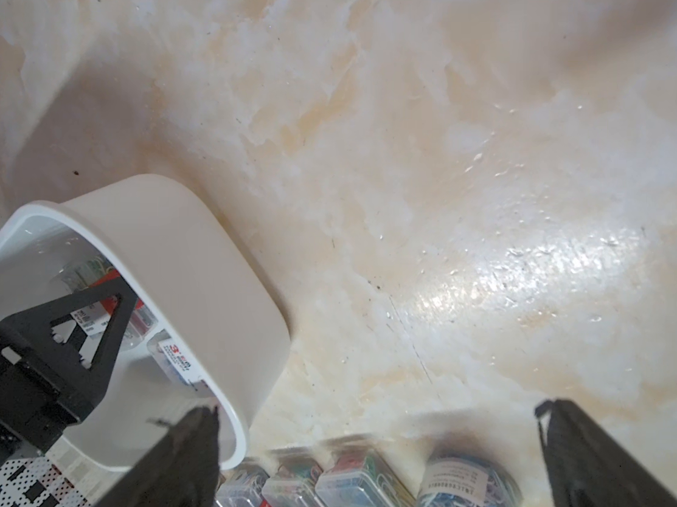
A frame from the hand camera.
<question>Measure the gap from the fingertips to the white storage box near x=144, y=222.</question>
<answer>167 millimetres</answer>
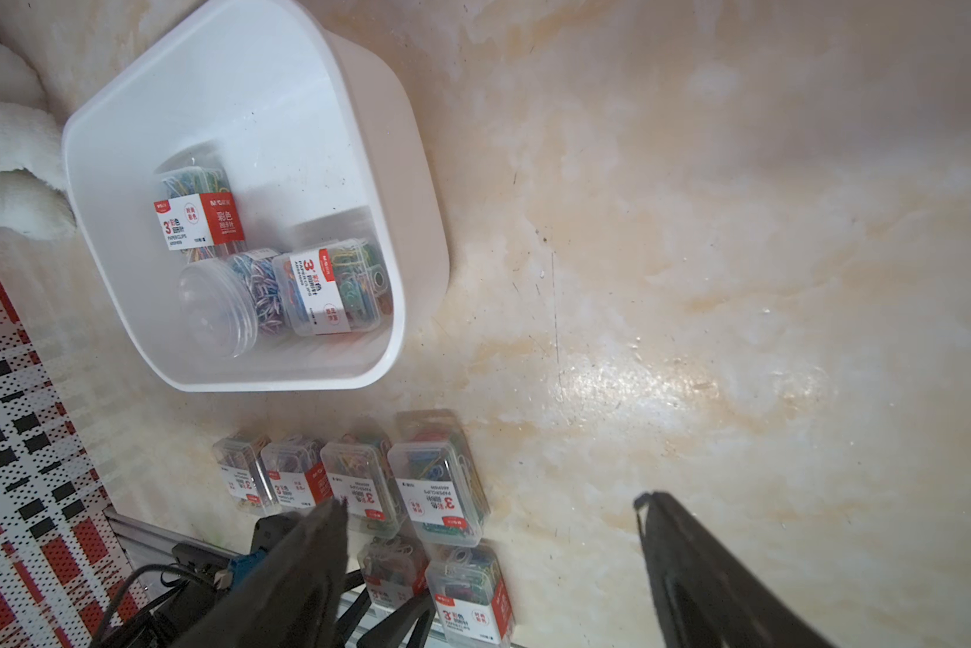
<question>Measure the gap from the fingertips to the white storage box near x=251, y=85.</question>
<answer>252 millimetres</answer>
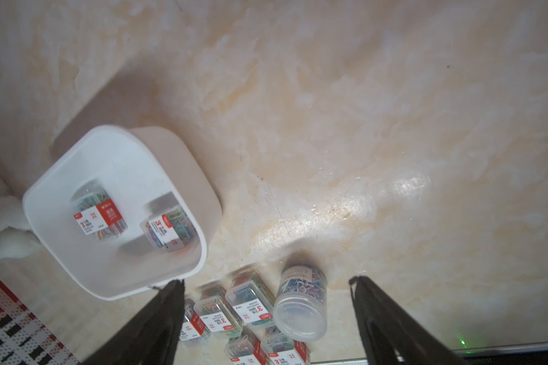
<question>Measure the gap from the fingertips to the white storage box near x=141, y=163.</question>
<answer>251 millimetres</answer>
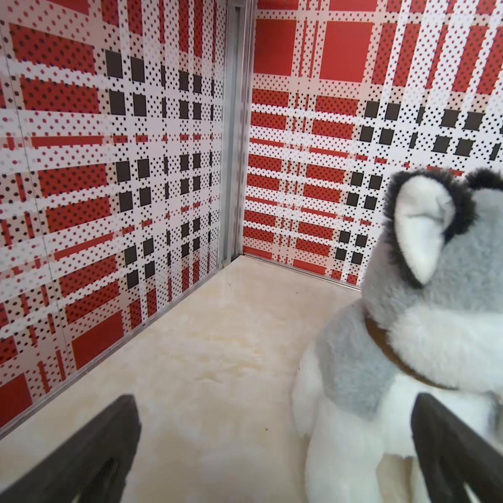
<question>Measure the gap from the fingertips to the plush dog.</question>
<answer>102 millimetres</answer>
